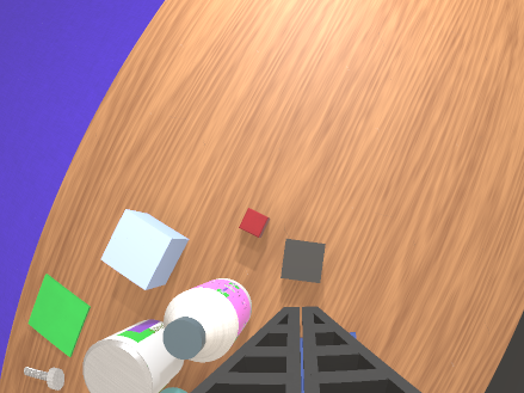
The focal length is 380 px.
Prompt: how much to nudge the hand left or right for the bottle
Response: Left 2.8 in

Prompt: To center the can at (x=129, y=367) on the gripper's axis, what sideways and vertical motion is required?
Response: Left 6.0 in, down 7.4 in

Prompt: In gripper-forward terms, how far away is the tile at (x=59, y=314) from the tips?
Response: Approx. 8.5 in

